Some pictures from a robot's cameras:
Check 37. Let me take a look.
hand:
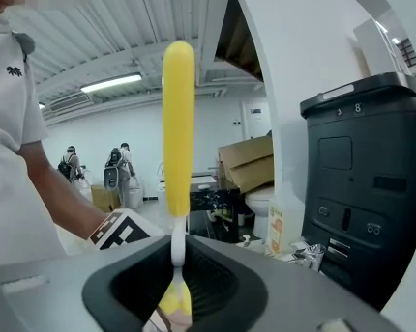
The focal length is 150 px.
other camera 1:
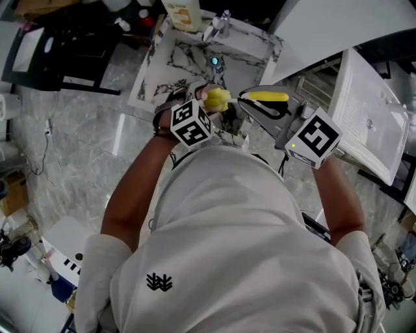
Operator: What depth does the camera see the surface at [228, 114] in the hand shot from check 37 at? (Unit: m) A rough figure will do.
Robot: 3.6
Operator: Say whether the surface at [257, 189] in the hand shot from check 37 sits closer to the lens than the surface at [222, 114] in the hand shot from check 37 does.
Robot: yes
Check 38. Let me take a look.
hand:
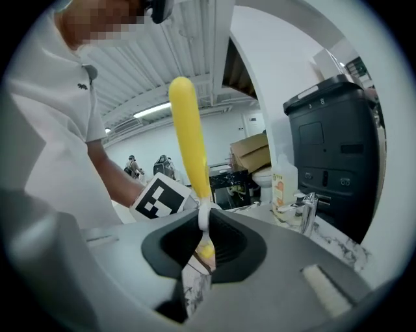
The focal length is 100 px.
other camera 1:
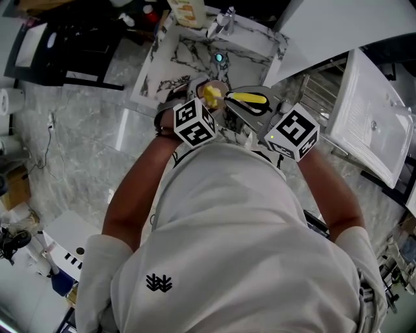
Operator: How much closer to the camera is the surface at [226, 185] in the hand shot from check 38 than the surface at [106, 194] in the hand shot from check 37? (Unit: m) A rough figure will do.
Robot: 1.6
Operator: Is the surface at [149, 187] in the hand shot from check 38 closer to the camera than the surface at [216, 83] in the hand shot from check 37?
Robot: yes
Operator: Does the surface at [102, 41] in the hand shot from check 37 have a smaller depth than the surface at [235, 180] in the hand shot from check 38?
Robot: no
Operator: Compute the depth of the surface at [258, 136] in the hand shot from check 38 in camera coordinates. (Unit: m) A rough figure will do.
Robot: 1.3
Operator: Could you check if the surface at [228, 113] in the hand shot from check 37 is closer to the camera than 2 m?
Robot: no
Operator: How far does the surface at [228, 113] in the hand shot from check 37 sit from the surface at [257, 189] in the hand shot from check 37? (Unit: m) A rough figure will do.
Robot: 2.8
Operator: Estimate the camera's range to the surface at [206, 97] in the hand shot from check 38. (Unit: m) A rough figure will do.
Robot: 2.9
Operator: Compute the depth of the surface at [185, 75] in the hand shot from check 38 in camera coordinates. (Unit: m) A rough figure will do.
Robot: 1.7
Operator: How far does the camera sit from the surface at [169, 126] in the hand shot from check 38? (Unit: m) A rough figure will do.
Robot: 3.5
